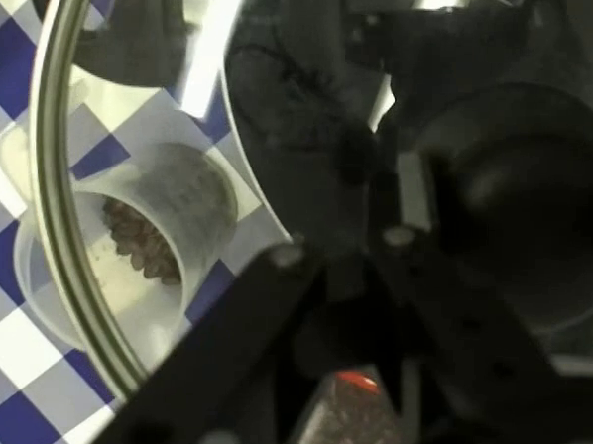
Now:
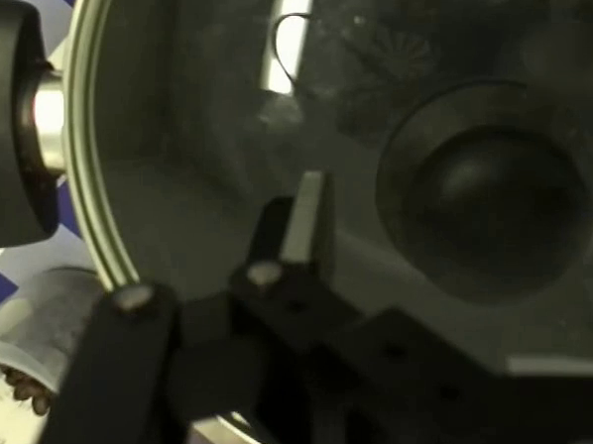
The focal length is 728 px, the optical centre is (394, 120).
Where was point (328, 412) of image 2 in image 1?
on the gripper
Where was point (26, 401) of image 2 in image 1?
[126, 256]
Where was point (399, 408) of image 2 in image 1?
on the gripper
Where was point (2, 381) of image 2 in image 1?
[108, 235]
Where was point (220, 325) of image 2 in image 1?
on the gripper
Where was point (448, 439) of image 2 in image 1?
on the gripper
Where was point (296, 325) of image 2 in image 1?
on the gripper
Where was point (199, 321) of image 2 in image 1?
on the gripper
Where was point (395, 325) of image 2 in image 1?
on the gripper
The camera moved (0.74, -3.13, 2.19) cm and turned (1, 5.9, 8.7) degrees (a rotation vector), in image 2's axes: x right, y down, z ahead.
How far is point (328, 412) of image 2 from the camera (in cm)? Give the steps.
In image 1: it moves with the camera, so can't triangulate
Estimated depth ≈ 9.5 cm
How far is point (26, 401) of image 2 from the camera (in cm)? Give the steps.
In image 1: (126, 256)
Lens distortion: small
Corrected for the turn = (126, 256) rotated by (-1, -5.9, -8.7) degrees = (63, 322)
Shift in y = 322 - 401 = -79 px
Pixels from centre = 322 - 120 = 202 px
Depth = (focal length × move down - pixels from centre × move ahead) / shift = (728 × (-3.13) - 202 × 2.19) / (-79) = (-2278.64 - 442.38) / (-79) = -2721.02 / (-79) = 34.4 cm
